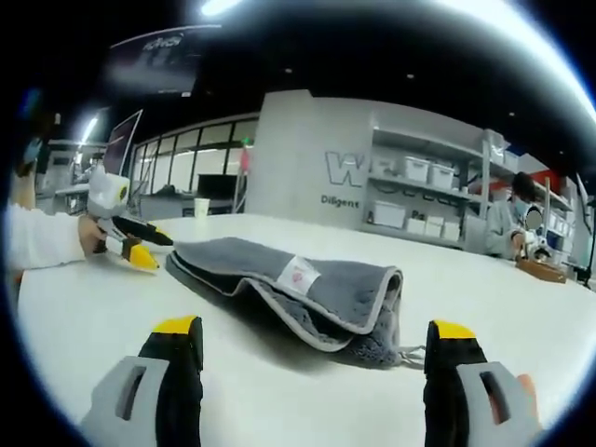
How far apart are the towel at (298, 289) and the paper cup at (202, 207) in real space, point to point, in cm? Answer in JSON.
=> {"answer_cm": 73.3}
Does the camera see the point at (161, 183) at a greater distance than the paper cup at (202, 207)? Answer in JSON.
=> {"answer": true}
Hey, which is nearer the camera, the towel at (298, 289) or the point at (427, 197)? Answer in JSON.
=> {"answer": "towel at (298, 289)"}
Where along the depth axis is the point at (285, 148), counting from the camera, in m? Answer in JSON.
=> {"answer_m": 2.715}
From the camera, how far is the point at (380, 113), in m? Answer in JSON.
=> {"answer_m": 2.439}
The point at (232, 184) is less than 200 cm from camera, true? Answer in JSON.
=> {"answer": false}
